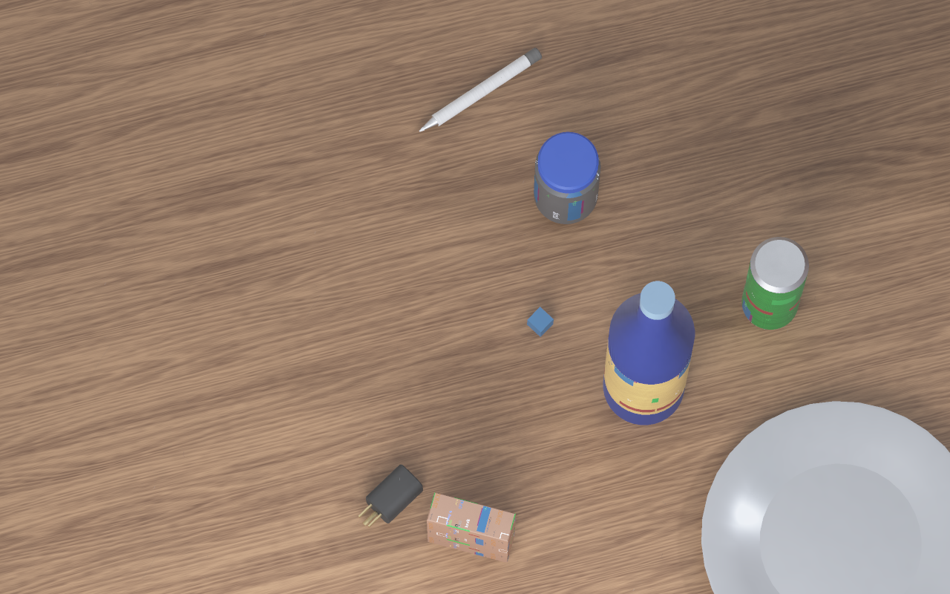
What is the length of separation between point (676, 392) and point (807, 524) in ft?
0.59

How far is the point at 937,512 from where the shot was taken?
3.85 meters

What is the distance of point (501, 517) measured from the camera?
3769 millimetres

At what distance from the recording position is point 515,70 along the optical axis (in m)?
3.97

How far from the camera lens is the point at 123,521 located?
12.671 ft

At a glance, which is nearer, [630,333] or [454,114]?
[630,333]

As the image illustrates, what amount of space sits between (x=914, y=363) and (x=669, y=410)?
0.778 ft

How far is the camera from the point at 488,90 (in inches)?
156.10

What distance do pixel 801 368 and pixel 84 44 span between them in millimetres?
746

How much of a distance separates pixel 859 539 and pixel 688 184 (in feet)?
1.23

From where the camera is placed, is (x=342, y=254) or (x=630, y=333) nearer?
(x=630, y=333)

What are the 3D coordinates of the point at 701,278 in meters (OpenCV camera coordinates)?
(0.212, -0.018, 3.926)

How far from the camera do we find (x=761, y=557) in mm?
3849

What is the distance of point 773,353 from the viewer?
390.6 cm

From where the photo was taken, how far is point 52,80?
3.98 meters

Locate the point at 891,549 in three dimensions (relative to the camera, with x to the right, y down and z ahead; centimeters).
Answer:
(38.3, 23.1, 385.2)
